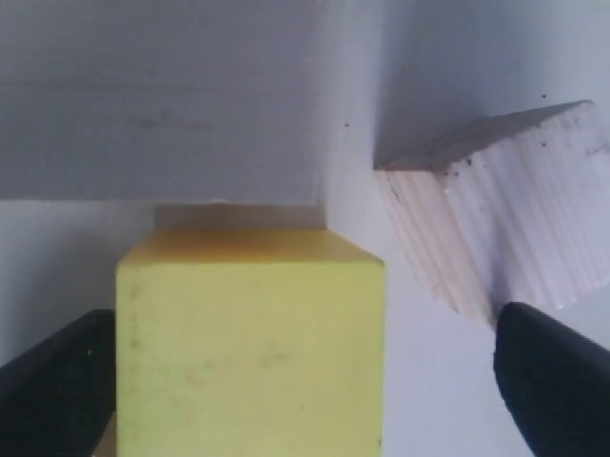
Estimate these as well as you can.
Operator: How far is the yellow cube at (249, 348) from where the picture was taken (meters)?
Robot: Roughly 0.106 m from the viewpoint.
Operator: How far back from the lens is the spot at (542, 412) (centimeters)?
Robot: Around 10.0 cm.
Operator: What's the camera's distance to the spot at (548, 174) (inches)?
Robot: Approximately 5.1 in.
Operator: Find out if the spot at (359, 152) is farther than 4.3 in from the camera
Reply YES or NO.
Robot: YES
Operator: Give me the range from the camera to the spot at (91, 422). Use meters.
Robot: 0.105 m.
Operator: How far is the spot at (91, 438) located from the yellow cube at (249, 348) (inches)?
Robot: roughly 1.6 in
